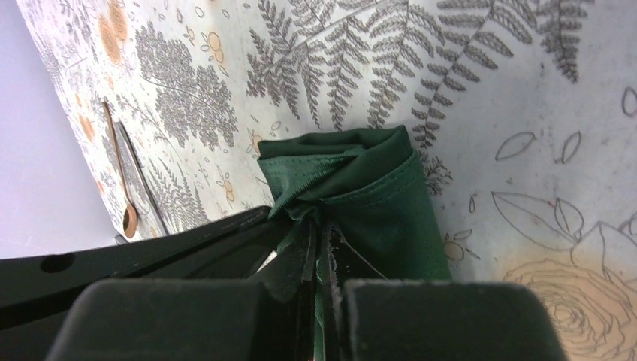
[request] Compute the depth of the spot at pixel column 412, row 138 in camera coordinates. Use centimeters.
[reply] 11.6
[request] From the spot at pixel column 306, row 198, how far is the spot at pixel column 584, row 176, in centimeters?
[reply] 8.6
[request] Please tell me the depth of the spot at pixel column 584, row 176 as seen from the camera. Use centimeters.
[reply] 8.5
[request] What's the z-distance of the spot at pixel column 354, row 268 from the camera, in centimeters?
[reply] 8.7
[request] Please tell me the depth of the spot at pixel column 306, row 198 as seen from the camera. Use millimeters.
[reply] 126
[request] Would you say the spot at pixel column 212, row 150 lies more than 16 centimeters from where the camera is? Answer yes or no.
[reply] yes
